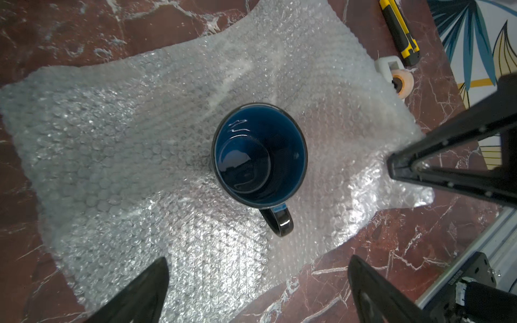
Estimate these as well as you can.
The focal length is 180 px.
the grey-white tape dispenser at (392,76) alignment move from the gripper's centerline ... 8 inches to the right and 3 inches up.
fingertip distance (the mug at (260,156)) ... 6 inches.
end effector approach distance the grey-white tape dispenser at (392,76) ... 10 inches.
